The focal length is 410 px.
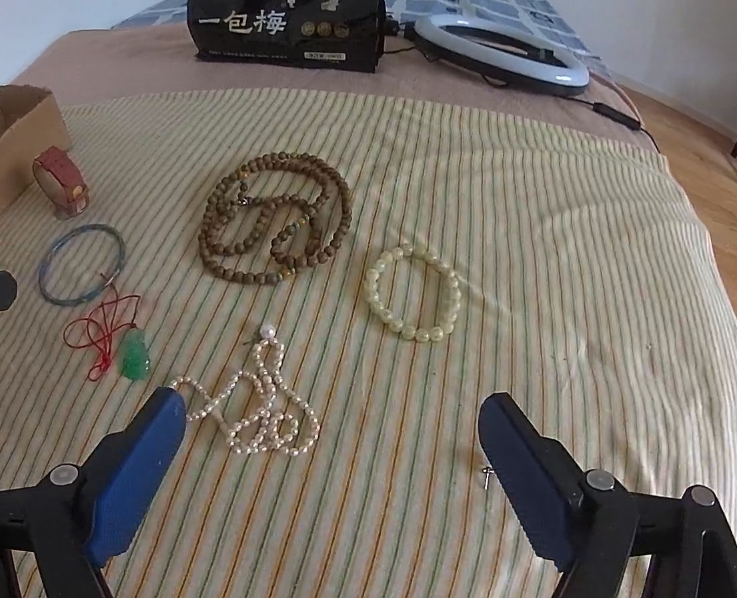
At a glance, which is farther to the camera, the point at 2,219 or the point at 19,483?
the point at 2,219

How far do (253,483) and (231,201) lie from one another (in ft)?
0.602

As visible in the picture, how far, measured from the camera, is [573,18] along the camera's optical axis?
1.198 meters

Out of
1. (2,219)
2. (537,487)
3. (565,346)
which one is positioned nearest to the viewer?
(537,487)

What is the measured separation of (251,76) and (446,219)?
29.0cm

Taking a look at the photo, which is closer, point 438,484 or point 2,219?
point 438,484

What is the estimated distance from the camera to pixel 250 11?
373 mm

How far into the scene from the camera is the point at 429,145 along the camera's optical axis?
0.320m

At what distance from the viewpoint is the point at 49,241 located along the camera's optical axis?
23.9cm

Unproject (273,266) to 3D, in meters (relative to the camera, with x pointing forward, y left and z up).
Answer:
(0.240, 0.056, 0.019)

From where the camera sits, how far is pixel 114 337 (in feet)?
0.668

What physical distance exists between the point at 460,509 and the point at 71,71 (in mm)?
696

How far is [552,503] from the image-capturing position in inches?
2.74

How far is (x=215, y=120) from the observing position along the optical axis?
33.1 cm

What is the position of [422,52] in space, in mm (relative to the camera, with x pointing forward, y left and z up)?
(456, -76, 314)

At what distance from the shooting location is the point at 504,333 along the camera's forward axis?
22.6 cm

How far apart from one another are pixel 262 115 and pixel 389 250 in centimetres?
19.4

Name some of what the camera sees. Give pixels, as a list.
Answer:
- small stud (488, 473)
- pearl necklace (262, 401)
- pale bead bracelet (413, 293)
- ring light (501, 52)
- brown bead necklace (275, 225)
